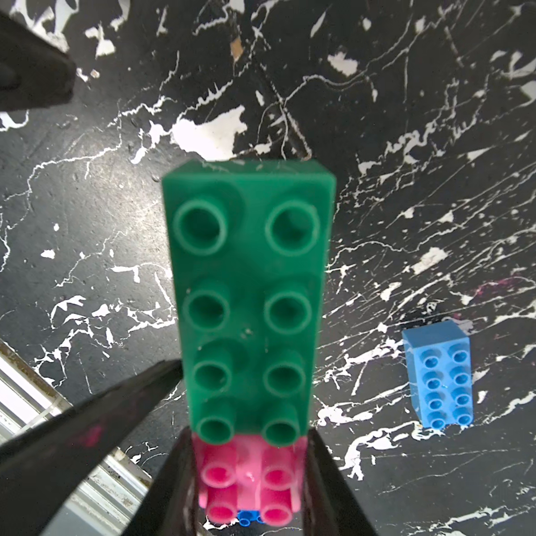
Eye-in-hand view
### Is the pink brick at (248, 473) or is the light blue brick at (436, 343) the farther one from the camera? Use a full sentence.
Ranking the pink brick at (248, 473) and the light blue brick at (436, 343) by depth, the farther comes out as the light blue brick.

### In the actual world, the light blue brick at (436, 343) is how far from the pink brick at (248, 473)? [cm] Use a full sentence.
The estimated distance from the pink brick at (248, 473) to the light blue brick at (436, 343) is 14.9 cm.

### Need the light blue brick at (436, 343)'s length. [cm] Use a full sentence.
The real-world length of the light blue brick at (436, 343) comes to approximately 6.8 cm.

